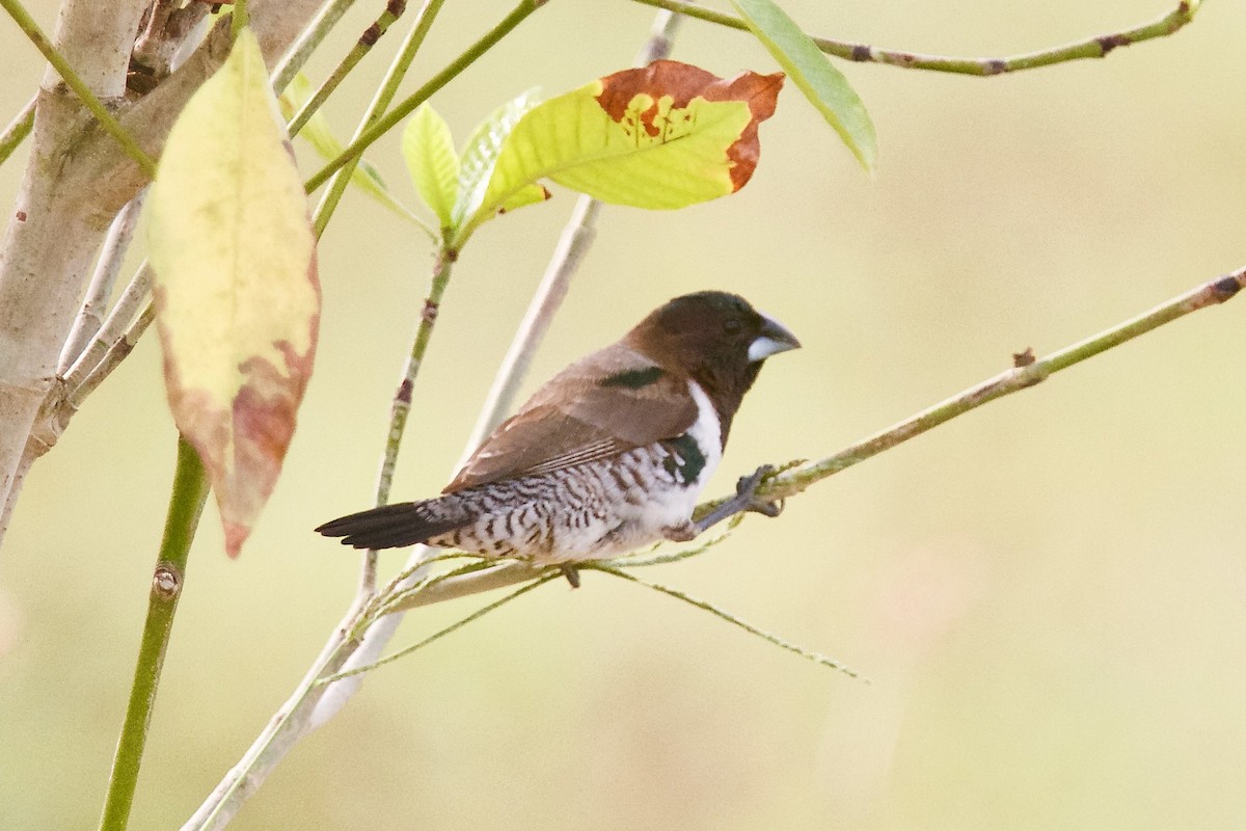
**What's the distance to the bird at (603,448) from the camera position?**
37.7 cm

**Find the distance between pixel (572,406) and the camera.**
38.4 cm

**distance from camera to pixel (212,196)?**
18.3 cm

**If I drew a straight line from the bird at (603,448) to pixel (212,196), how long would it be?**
19.9 cm

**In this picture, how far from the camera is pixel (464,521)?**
32.5 cm

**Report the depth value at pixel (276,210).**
18.4 cm

